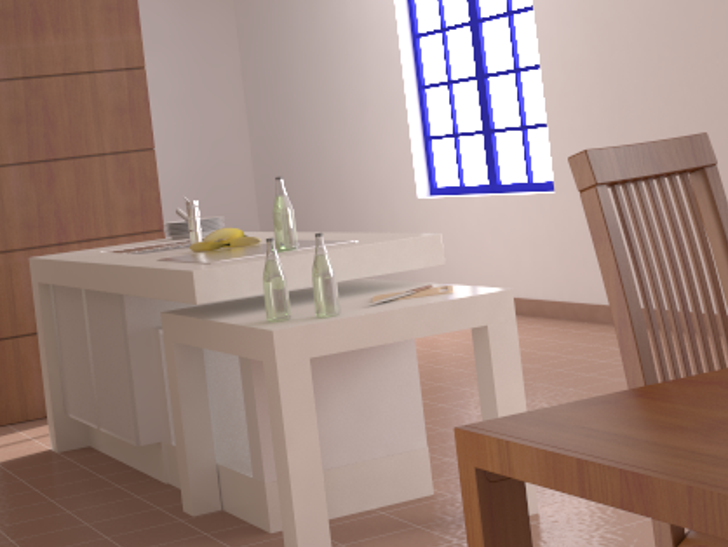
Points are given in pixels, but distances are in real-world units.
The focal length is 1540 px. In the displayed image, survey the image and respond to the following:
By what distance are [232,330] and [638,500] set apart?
9.47 ft

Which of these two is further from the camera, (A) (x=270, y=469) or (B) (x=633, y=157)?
(A) (x=270, y=469)

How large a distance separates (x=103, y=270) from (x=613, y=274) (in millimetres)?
3403

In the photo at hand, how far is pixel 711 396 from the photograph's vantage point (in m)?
1.97

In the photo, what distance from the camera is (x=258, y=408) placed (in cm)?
463

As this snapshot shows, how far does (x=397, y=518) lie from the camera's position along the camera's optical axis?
4639 mm

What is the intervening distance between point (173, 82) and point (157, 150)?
57 centimetres

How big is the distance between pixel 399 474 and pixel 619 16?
3.67m

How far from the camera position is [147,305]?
217 inches

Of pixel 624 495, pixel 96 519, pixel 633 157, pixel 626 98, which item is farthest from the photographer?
pixel 626 98

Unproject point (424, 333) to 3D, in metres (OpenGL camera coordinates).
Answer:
(0.17, -0.16, -4.32)

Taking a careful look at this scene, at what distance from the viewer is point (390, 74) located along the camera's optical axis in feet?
33.5

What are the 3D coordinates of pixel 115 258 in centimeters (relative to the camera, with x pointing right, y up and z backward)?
(-89, 6, -565)

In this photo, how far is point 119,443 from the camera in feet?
20.0

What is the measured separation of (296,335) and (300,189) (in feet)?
25.7

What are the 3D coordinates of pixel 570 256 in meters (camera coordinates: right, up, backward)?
(1.14, 0.09, -8.50)

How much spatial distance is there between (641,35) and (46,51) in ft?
9.53

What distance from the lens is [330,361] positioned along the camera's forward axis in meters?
4.72

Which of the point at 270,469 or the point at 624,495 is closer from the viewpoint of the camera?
the point at 624,495

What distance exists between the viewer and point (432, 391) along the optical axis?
681cm

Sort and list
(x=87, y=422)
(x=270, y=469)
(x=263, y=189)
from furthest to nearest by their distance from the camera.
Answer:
(x=263, y=189) > (x=87, y=422) > (x=270, y=469)

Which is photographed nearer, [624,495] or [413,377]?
[624,495]

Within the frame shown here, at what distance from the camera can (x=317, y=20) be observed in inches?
440
